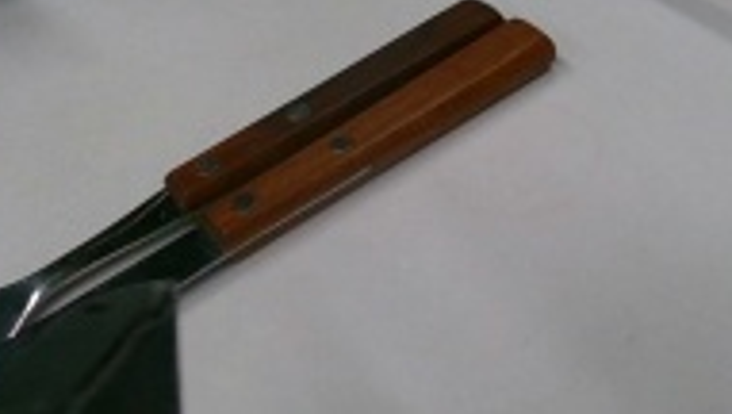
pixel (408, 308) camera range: 176 millimetres
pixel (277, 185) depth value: 195 millimetres
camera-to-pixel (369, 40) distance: 242 millimetres
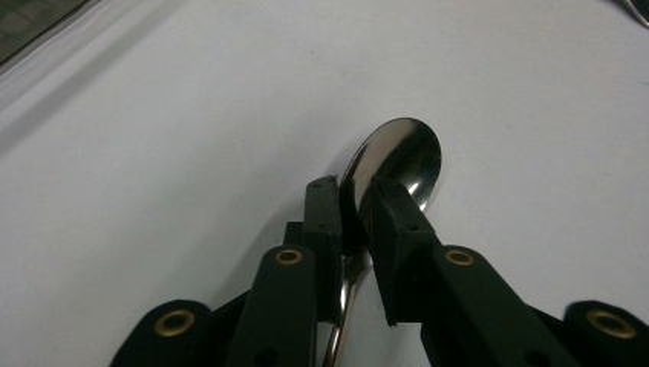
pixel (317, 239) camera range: 74 millimetres
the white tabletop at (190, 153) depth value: 126 millimetres
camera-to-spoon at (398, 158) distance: 105 millimetres
